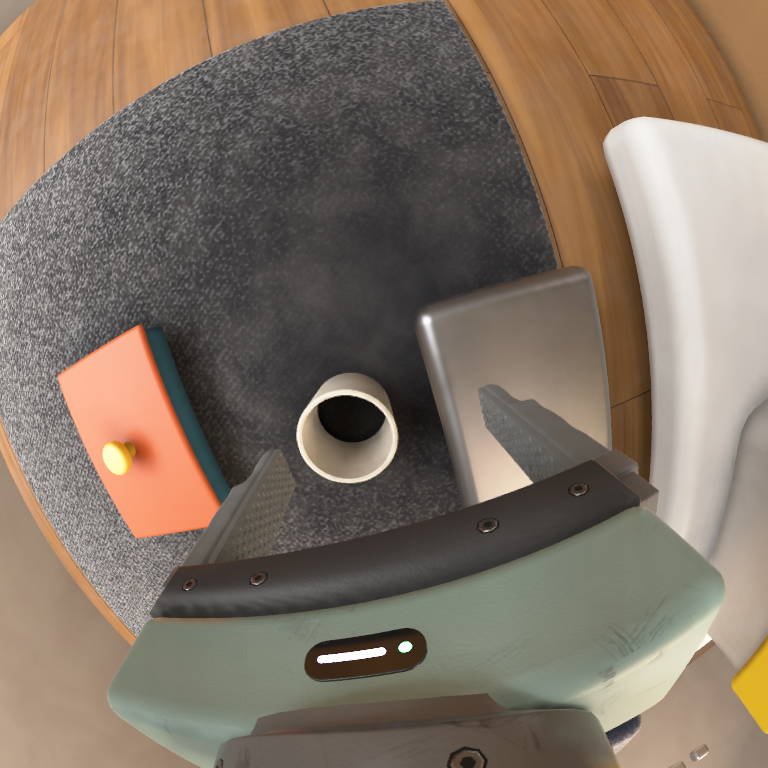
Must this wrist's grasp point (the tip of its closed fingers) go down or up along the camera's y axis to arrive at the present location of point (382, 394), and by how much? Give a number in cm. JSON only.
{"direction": "up", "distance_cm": 2.2}

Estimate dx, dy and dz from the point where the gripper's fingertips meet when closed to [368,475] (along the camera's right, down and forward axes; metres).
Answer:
(-0.011, 0.036, 0.059)

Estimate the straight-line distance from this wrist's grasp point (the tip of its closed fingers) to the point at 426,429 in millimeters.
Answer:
125

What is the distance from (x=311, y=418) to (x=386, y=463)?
0.07m

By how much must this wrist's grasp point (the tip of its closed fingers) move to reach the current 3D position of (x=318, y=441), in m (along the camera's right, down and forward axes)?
(-0.052, 0.016, 0.088)

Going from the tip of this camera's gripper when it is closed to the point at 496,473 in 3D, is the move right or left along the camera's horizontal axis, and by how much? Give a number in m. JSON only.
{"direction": "right", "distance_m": 0.083}

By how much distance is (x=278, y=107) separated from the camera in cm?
22.8

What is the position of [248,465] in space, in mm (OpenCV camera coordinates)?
(-128, 77, 306)

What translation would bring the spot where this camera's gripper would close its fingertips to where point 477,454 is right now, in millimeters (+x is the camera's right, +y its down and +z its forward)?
(67, 20, 54)

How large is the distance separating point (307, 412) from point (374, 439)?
0.270 feet

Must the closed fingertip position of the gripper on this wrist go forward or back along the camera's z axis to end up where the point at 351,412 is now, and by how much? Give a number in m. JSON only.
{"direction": "forward", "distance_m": 0.113}

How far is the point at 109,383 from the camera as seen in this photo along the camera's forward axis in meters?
0.24

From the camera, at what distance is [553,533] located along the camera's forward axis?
54 mm

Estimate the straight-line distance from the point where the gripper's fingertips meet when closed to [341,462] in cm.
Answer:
9.4

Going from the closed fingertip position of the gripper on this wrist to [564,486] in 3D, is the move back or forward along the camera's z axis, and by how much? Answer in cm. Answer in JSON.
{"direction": "back", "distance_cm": 11.8}

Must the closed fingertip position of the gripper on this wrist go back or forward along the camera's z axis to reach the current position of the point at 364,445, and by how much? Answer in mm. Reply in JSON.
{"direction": "forward", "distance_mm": 110}

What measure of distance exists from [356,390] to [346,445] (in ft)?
0.28

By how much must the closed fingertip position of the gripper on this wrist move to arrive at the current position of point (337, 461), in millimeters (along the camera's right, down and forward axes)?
(-36, 31, 82)

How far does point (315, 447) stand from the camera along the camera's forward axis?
0.26 meters

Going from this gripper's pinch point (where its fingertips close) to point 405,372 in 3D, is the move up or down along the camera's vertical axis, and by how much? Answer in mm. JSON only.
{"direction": "up", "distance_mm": 39}
